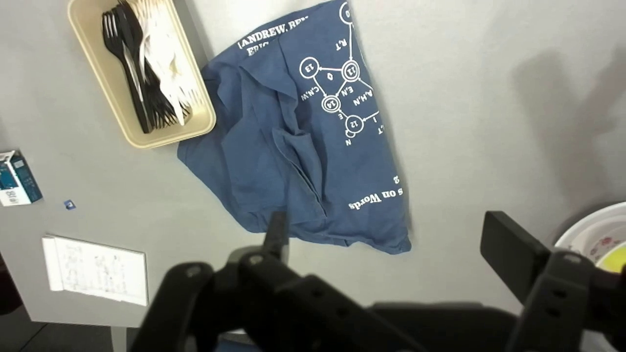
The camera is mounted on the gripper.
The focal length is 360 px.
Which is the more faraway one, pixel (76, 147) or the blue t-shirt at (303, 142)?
pixel (76, 147)
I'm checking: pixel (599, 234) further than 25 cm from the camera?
yes
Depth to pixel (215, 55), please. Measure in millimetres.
534 mm
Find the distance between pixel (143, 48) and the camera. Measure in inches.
20.6 in
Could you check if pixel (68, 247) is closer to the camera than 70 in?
yes
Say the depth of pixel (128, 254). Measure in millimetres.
711 mm
